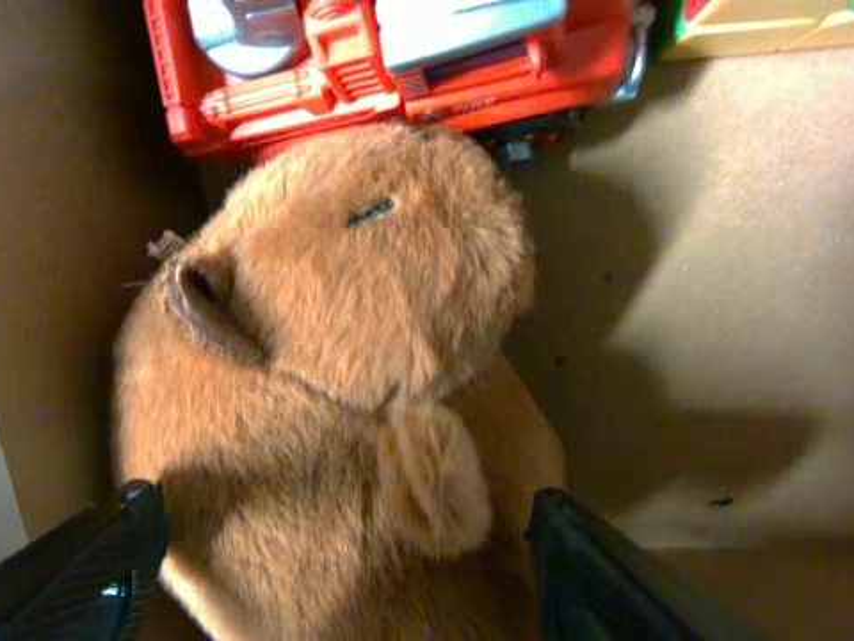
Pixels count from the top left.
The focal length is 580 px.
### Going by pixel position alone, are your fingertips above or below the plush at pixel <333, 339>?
Below.

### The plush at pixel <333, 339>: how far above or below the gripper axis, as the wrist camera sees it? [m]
0.031 m up.

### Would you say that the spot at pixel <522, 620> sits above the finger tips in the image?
No.

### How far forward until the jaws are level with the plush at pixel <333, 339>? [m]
0.007 m.

